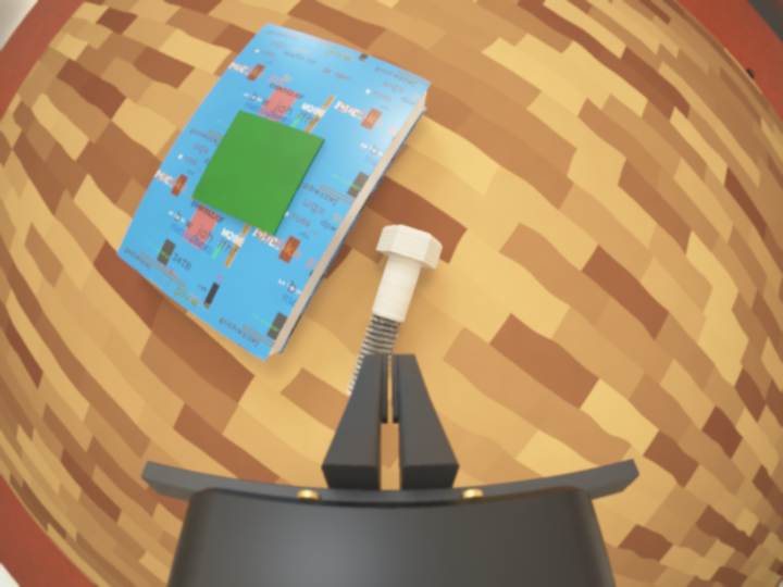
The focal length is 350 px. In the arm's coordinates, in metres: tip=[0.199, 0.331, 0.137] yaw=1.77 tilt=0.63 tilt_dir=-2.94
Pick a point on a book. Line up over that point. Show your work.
Book: pixel (238, 254)
Spot straight below the gripper: (389, 334)
Error right in the image ≈ -0.085 m
Error up in the image ≈ 0.044 m
Image right, in the arm's axes = (cos(yaw), sin(yaw)) = (cos(1.77), sin(1.77)) = (-0.198, 0.980)
Image up, in the arm's axes = (-sin(yaw), cos(yaw)) = (-0.980, -0.198)
Move = error right * image right + error up * image up = -0.085 * (-0.198, 0.980) + 0.044 * (-0.980, -0.198) = (-0.026, -0.092) m
Goal = tip + move = (0.199, 0.331) + (-0.026, -0.092) = (0.173, 0.239) m
Distance to move = sqrt((-0.026)^2 + (-0.092)^2) = 0.096 m
Lined up before moving (within 0.02 m)? 0.096 >= 0.02, so no
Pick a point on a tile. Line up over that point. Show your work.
Tile: pixel (257, 170)
Spot straight below the gripper: (389, 334)
Error right in the image ≈ -0.076 m
Error up in the image ≈ 0.093 m
Image right, in the arm's axes = (cos(yaw), sin(yaw)) = (cos(1.77), sin(1.77)) = (-0.198, 0.980)
Image up, in the arm's axes = (-sin(yaw), cos(yaw)) = (-0.980, -0.198)
Move = error right * image right + error up * image up = -0.076 * (-0.198, 0.980) + 0.093 * (-0.980, -0.198) = (-0.076, -0.093) m
Goal = tip + move = (0.199, 0.331) + (-0.076, -0.093) = (0.123, 0.238) m
Distance to move = sqrt((-0.076)^2 + (-0.093)^2) = 0.120 m
Lined up before moving (within 0.02 m)? 0.120 >= 0.02, so no
